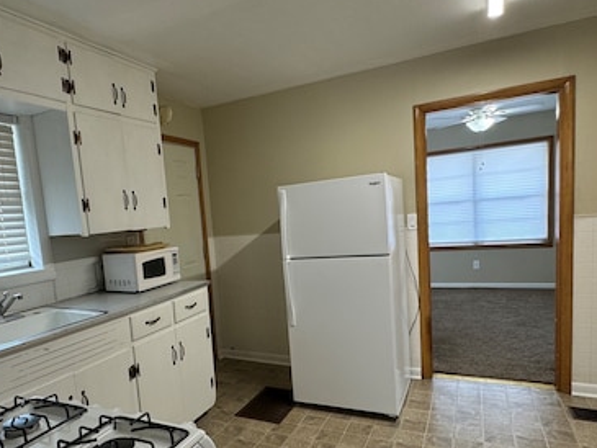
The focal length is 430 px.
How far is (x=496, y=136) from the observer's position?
6.69m

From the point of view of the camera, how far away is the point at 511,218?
677 centimetres

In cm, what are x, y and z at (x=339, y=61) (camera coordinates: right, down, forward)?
(26, -115, 331)

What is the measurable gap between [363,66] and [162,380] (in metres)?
2.68

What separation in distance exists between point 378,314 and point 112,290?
1.78 meters

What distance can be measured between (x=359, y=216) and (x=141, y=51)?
5.60 feet

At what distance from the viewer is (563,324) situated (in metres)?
3.16

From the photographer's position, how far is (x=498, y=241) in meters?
6.87

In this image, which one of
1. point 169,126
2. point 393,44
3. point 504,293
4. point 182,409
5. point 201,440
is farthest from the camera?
point 504,293

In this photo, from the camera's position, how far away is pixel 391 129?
137 inches

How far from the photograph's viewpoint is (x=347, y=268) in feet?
9.19

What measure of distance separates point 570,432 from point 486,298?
3.78 metres

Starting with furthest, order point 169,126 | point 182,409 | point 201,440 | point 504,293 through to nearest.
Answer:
1. point 504,293
2. point 169,126
3. point 182,409
4. point 201,440

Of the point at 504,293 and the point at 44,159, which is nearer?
the point at 44,159

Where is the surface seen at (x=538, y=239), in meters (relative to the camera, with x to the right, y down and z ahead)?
(3.32, 0.27, 6.64)

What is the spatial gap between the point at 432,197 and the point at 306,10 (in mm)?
5120

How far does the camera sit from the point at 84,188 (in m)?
2.40

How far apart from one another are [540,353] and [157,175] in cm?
353

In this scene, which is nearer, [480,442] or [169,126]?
[480,442]

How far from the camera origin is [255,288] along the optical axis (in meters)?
3.98

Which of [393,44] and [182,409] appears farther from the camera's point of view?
[393,44]

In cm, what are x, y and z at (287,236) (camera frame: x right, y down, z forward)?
(-10, 10, 295)

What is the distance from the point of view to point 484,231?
6931 millimetres
